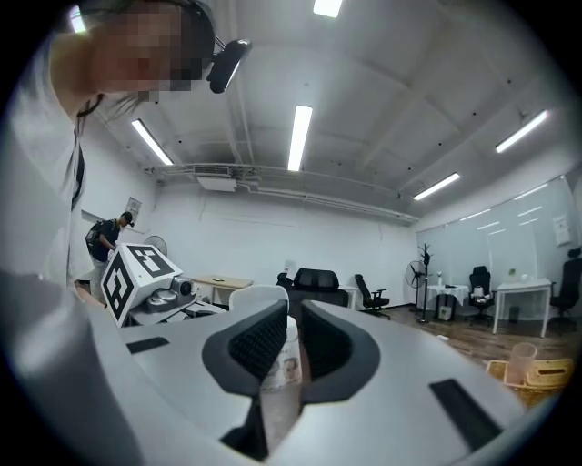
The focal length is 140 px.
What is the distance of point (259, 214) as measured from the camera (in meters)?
3.278

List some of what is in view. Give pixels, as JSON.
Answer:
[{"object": "container", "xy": [287, 366]}]

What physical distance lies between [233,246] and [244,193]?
1.382m

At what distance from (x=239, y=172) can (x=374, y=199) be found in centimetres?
366.5

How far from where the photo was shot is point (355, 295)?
2636 mm

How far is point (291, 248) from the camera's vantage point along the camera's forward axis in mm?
3170

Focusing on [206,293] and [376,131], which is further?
[206,293]

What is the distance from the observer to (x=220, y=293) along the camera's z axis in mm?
2778

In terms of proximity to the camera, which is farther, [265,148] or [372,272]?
[372,272]

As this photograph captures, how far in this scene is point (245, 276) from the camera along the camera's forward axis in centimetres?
292.0

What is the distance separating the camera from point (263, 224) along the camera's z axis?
323.2cm

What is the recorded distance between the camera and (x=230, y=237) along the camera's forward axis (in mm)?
3084

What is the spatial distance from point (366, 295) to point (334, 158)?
3.292m

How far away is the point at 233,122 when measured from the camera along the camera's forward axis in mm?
1885

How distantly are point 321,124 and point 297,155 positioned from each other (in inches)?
38.90

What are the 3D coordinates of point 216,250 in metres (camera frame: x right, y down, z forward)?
(-1.841, 0.404, 2.979)

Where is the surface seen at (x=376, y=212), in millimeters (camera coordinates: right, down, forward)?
(2132, -556, 3280)

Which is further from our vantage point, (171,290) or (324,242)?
(324,242)
